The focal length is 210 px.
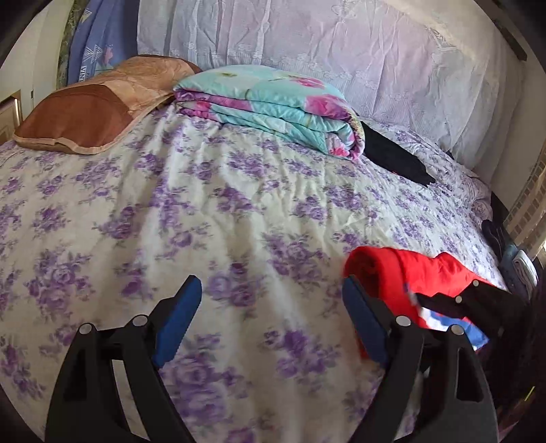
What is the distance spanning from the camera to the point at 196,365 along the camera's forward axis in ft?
0.352

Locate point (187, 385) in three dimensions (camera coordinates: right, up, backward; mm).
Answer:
(-53, -103, -94)

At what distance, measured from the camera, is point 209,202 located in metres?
0.221

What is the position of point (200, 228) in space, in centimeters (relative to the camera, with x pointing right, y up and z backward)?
(-6.9, -0.7, -19.3)

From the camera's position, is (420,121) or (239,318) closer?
(239,318)

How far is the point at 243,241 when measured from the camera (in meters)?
0.198

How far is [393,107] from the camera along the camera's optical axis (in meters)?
0.649

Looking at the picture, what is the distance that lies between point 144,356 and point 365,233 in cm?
27.2

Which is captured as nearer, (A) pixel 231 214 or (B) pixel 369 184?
(A) pixel 231 214

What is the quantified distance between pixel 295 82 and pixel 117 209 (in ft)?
1.664

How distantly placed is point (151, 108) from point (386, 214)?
49.0 centimetres

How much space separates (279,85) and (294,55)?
0.346m

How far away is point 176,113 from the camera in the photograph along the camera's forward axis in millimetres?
370

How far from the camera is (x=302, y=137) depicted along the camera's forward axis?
1.328 feet

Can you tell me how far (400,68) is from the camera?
53.5 centimetres

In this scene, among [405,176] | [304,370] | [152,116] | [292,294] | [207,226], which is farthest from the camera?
[405,176]

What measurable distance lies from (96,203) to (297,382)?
0.828 feet

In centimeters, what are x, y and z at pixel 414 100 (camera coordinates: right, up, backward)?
(56.9, 48.6, -59.7)

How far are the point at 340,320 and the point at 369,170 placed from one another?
409 millimetres

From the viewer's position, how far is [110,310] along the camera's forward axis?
0.356 feet

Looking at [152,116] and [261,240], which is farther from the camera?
[152,116]

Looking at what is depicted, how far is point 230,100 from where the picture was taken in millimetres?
382

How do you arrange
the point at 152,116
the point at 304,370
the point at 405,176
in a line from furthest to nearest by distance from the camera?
the point at 405,176
the point at 152,116
the point at 304,370
